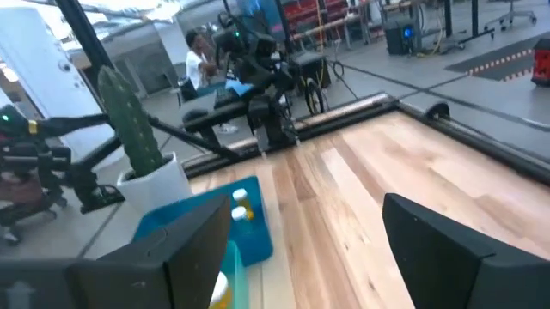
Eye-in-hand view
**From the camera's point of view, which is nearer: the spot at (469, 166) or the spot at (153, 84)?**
the spot at (469, 166)

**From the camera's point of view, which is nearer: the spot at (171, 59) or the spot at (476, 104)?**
the spot at (476, 104)

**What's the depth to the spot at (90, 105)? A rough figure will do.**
around 4.2 meters

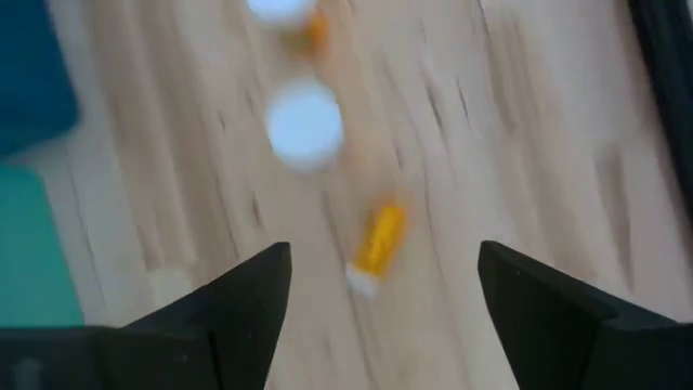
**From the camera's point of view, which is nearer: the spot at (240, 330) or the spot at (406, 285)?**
the spot at (240, 330)

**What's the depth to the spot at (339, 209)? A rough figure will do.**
around 0.3 meters

